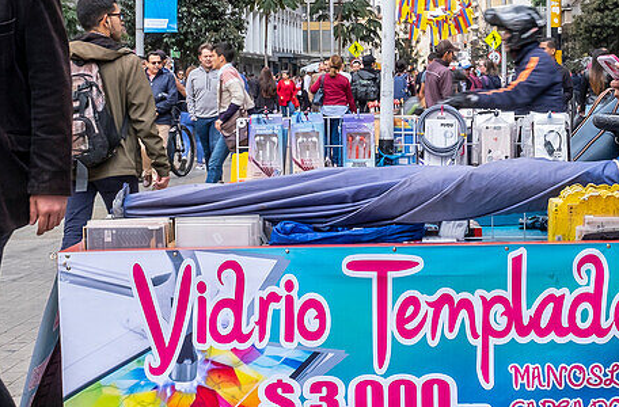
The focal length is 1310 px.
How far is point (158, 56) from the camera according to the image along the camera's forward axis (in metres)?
20.9

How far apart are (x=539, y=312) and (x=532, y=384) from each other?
0.63ft

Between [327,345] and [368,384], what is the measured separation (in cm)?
15

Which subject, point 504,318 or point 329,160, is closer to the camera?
point 504,318

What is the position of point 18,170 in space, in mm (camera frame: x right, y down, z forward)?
(-920, -109, 4285)

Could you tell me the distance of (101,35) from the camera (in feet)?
24.5

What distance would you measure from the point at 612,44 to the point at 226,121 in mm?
16220

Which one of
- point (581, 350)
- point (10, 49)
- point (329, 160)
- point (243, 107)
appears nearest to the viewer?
point (581, 350)

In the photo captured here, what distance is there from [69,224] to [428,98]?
12.6 meters

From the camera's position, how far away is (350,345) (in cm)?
350

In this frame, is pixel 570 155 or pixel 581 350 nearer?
pixel 581 350

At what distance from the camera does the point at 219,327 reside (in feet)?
11.6

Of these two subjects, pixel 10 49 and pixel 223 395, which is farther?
pixel 10 49

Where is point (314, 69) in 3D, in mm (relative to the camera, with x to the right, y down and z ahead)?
(123, -3327, 32668)

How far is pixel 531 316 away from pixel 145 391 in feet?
3.42

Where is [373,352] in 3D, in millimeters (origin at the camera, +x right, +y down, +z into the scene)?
(172, 392, 3499)

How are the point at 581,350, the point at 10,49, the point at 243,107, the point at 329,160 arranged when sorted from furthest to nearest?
the point at 243,107
the point at 329,160
the point at 10,49
the point at 581,350

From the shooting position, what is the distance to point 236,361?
11.6 ft

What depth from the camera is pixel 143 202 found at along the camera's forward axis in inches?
146

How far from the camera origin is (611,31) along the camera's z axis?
29166 mm

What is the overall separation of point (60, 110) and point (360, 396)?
1.47 metres

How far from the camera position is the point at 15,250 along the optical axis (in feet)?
37.2

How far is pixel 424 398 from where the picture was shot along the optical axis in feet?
11.5
